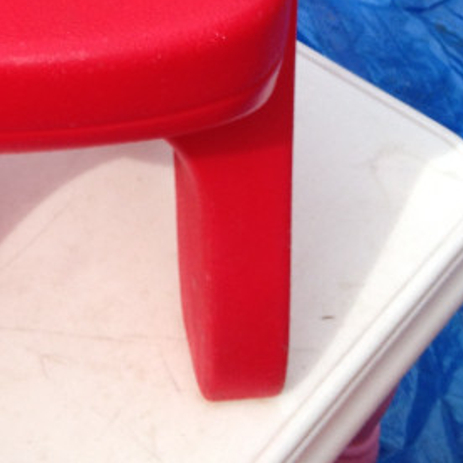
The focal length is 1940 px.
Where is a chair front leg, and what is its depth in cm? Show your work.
Pixel: (237, 245)
Opposite edges: (227, 400), (291, 51)
Size in the image = √((291 − 227)² + (400 − 51)²) = 355 px
Real size ≈ 19.5 cm
Depth = focal length × real size ÷ size in the image = 1940 × 19.5 ÷ 355 = 106.6 cm
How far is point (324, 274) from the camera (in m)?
1.17
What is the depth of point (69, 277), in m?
1.18
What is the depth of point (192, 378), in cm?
111.7
